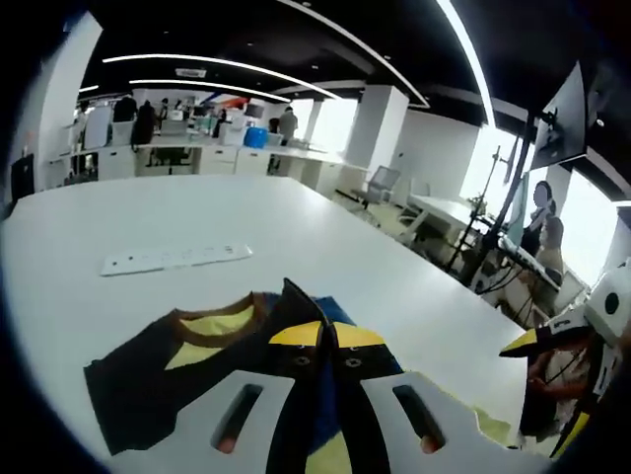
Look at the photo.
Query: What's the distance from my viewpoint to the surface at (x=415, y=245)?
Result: About 244.7 centimeters
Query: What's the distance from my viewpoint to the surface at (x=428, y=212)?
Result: About 185.1 centimeters
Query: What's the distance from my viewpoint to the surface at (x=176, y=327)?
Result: About 18.4 centimeters
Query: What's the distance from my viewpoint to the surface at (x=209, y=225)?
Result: About 42.0 centimeters
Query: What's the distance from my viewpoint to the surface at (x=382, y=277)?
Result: About 42.0 centimeters
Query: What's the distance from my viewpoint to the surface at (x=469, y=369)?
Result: About 22.0 centimeters
